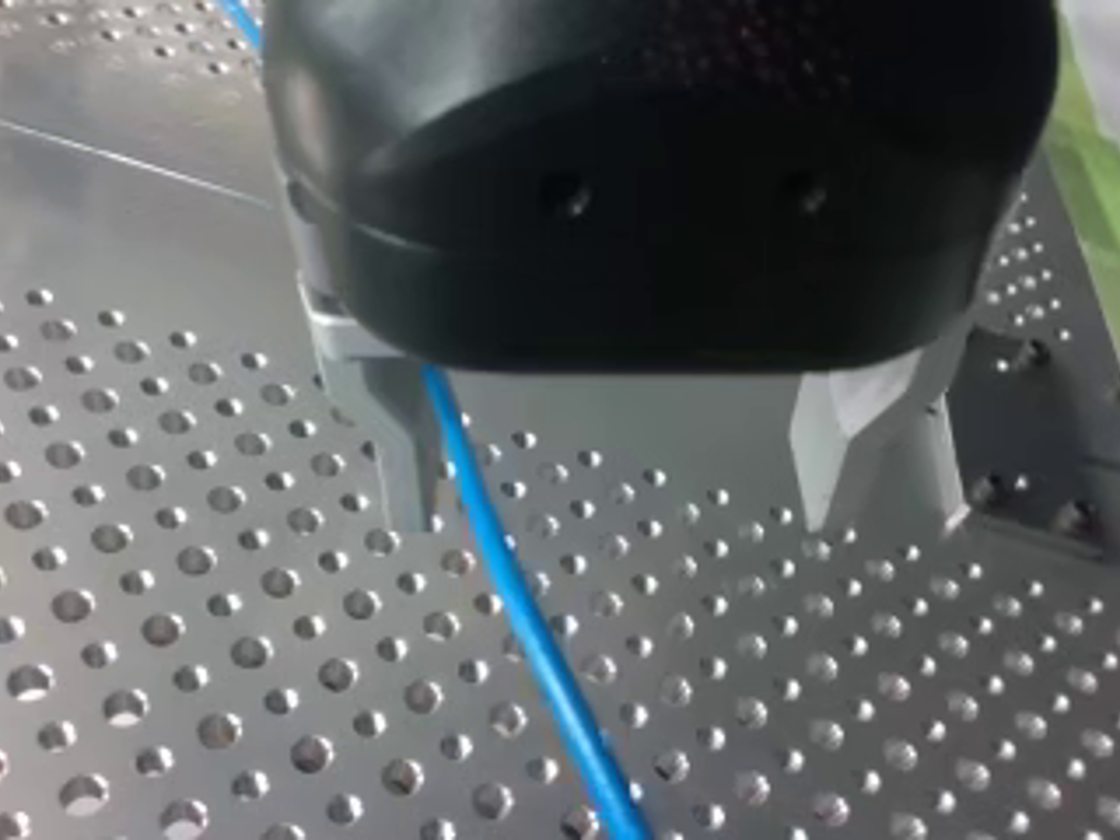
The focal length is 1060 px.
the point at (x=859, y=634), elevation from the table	0 millimetres
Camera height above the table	218 millimetres
